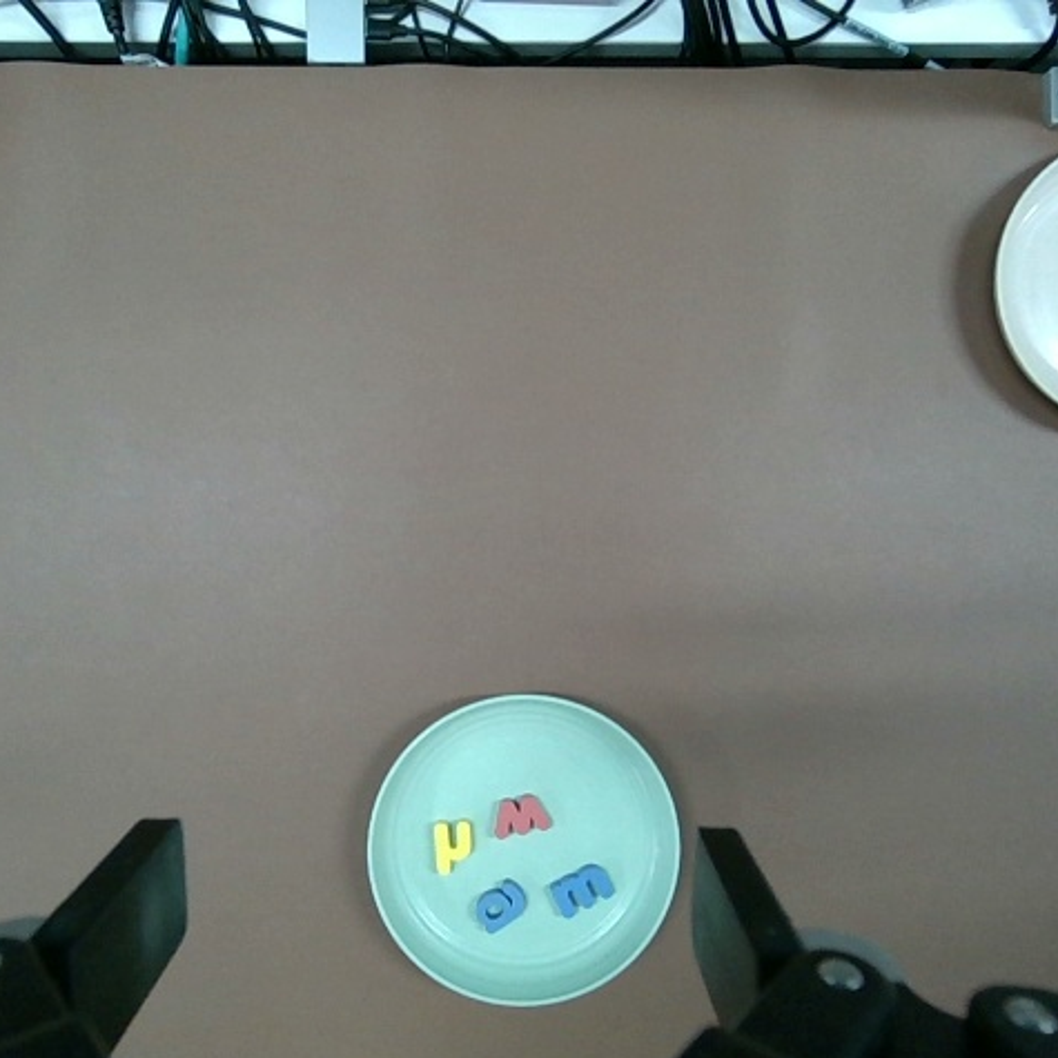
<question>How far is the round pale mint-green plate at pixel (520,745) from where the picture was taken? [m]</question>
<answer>Close to 0.570 m.</answer>
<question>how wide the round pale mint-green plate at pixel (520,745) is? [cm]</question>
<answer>My estimate is 19.8 cm.</answer>
